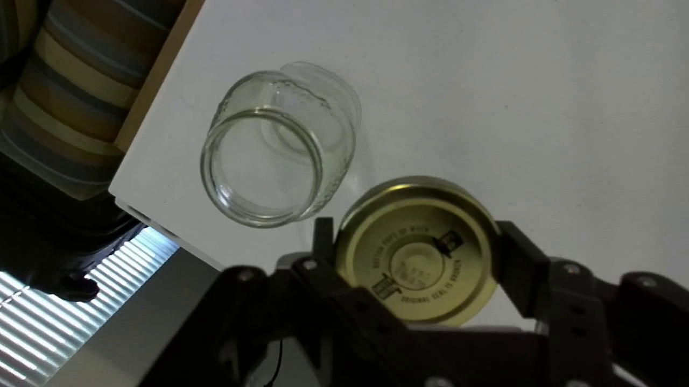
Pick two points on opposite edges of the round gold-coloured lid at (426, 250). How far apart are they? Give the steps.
True span: about 6.2 cm
Edges: (356, 202), (491, 295)
Span in pixels = sqrt((491 - 356)^2 + (295 - 202)^2) = 164 px
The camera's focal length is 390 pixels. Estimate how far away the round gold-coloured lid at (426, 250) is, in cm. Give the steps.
Depth = focal length * true span / span in pixels = 390 * 6.2 / 164 = 14.7 cm
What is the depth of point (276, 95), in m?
0.199
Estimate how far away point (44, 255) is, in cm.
66.4
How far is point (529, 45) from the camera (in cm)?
31.9
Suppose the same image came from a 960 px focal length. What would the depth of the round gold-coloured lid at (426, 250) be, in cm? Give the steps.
Depth = focal length * true span / span in pixels = 960 * 6.2 / 164 = 36.3 cm
